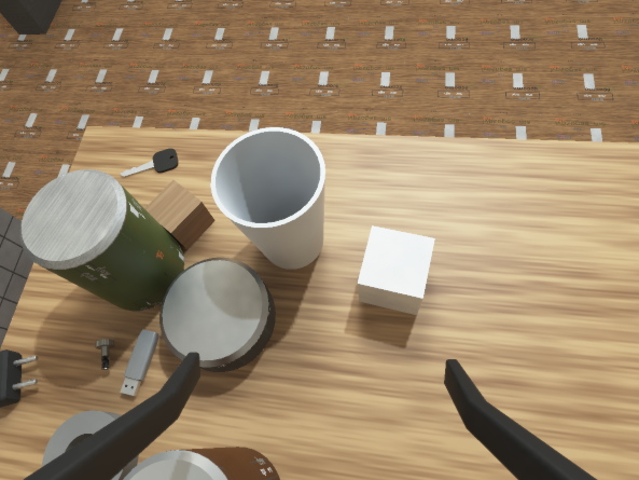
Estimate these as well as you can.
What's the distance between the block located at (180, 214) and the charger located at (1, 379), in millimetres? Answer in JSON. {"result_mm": 187}
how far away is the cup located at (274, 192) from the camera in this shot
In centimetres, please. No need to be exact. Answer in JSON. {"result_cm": 37}
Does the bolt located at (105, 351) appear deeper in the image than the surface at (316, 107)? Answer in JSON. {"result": false}
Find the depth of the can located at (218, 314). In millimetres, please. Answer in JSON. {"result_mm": 334}
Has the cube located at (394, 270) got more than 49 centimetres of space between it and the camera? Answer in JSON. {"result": false}
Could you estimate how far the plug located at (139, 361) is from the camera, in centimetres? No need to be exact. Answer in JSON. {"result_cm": 35}
